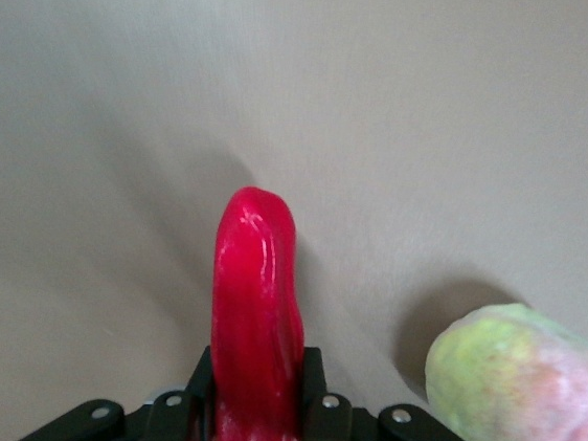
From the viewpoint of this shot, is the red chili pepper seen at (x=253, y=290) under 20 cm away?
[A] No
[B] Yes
B
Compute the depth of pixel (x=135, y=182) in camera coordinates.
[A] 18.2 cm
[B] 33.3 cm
A
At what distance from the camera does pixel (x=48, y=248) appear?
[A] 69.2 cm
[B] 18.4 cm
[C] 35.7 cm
B
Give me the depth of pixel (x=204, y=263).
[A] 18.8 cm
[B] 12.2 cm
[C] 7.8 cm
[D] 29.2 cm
A
